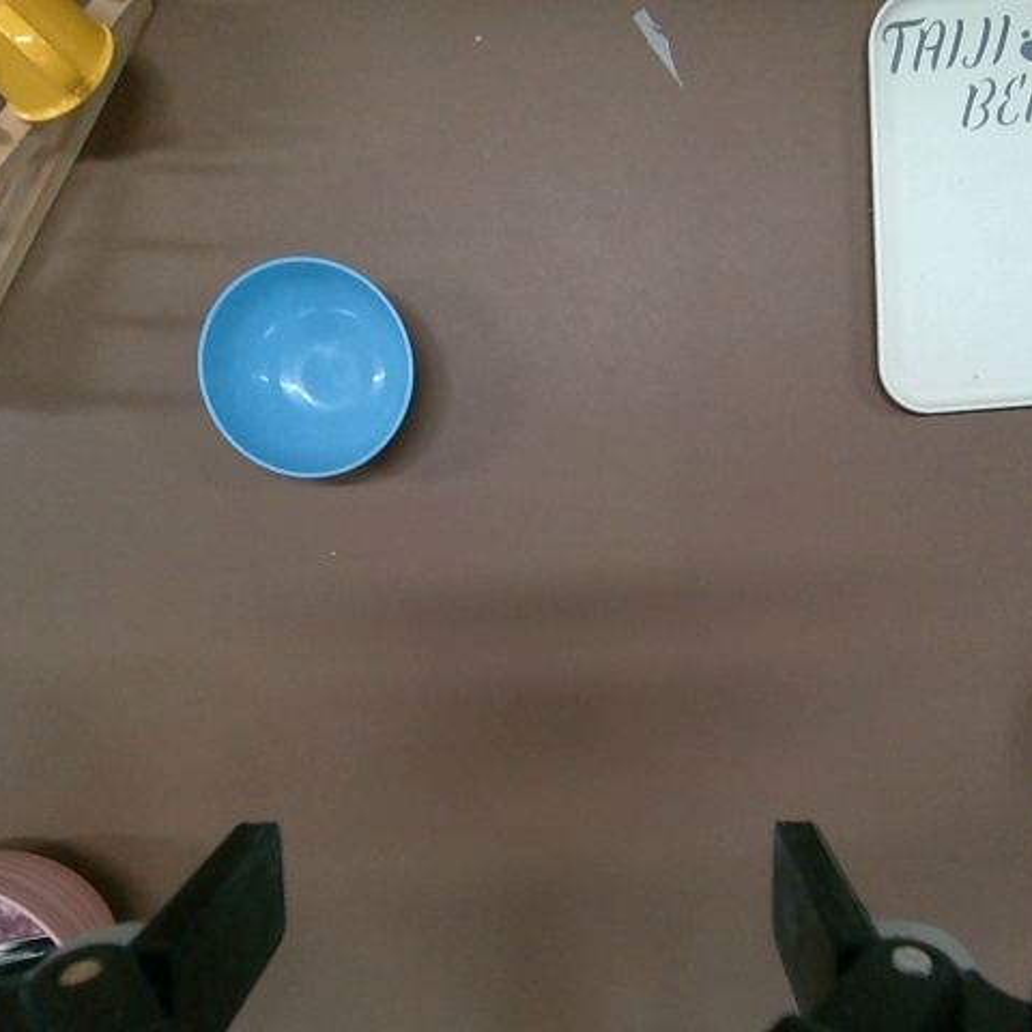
### Quick one: is the blue bowl under 80 mm wide?
no

